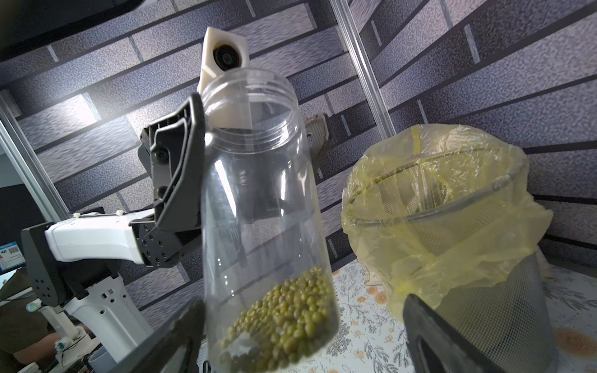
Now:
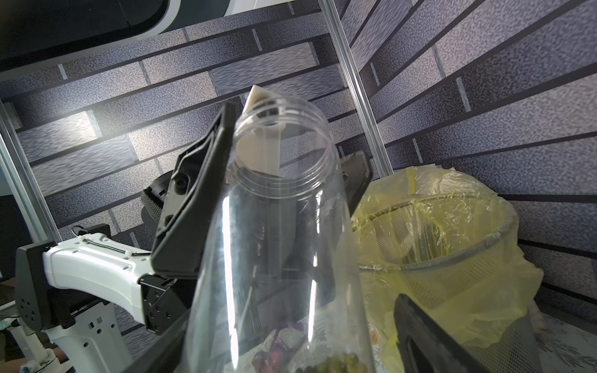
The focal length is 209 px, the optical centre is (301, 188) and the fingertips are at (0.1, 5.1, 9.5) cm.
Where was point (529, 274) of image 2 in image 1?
[538, 214]
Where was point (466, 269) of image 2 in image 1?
[473, 214]
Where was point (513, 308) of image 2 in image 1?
[521, 247]
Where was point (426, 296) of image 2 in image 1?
[433, 244]
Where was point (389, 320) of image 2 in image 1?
[396, 270]
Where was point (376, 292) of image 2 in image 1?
[382, 245]
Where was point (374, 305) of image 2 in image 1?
[381, 259]
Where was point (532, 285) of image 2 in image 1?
[540, 226]
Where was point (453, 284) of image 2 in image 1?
[460, 230]
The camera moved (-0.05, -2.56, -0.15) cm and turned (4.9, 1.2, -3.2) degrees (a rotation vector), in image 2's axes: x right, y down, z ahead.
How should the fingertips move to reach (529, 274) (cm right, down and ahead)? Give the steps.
Match in image 1: (538, 214)
Lens distortion: small, but non-square pixels can throw off triangulation
Estimated depth ≈ 21.7 cm
Right of the camera ≈ 23.8 cm
Down from the camera ≈ 8.4 cm
Offset = (right, down, depth) - fingertips = (23.8, 8.4, 21.7) - (0.1, 5.1, 9.5) = (23.7, 3.3, 12.2) cm
Is that point where the fingertips would close? no
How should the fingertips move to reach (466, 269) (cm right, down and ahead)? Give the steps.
Match in image 1: (473, 214)
Lens distortion: small, but non-square pixels can throw off triangulation
Estimated depth ≈ 21.6 cm
Right of the camera ≈ 17.1 cm
Down from the camera ≈ 7.9 cm
Offset = (right, down, depth) - fingertips = (17.1, 7.9, 21.6) - (0.1, 5.1, 9.5) = (17.0, 2.8, 12.1) cm
Is that point where the fingertips would close? no
